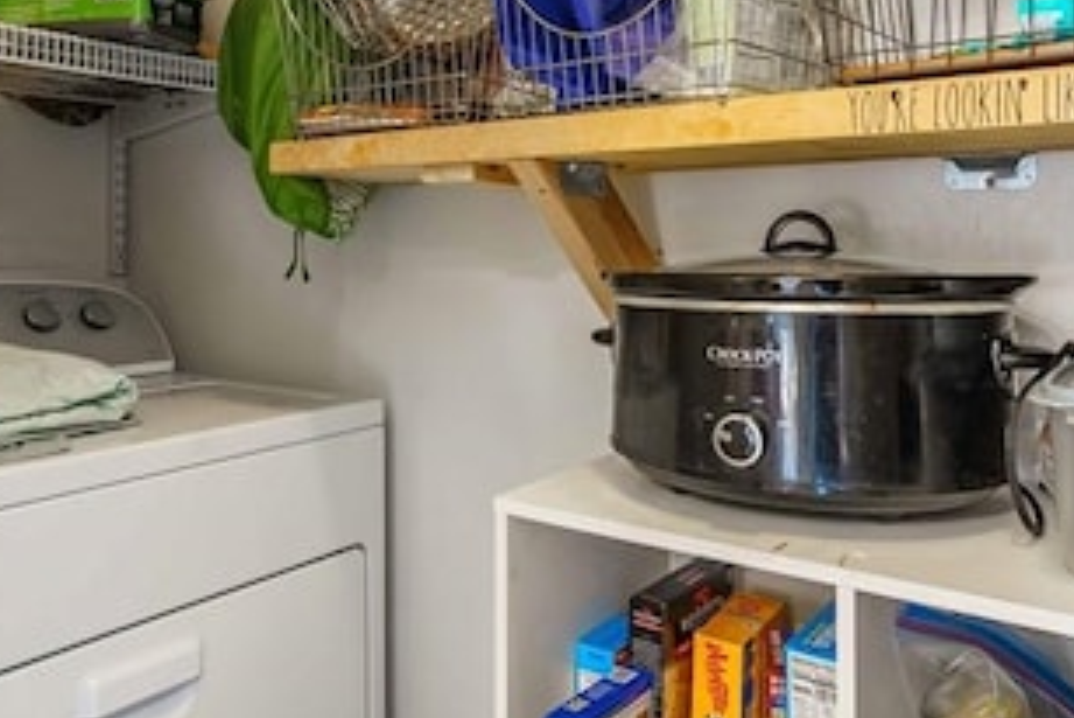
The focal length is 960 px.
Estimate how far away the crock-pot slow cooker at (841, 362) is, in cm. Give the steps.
Edge pixels: (610, 357), (1035, 357)
Real span ≈ 37.1 cm
Span in pixels = 1035 − 610 = 425 px
Depth = focal length × real span ÷ span in pixels = 960 × 37.1 ÷ 425 = 83.8 cm
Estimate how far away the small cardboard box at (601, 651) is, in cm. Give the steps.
Edge pixels: (624, 612), (575, 692)
Real span ≈ 10.5 cm
Span in pixels = √((624 − 575)² + (692 − 612)²) = 94 px
Depth = focal length × real span ÷ span in pixels = 960 × 10.5 ÷ 94 = 107.2 cm
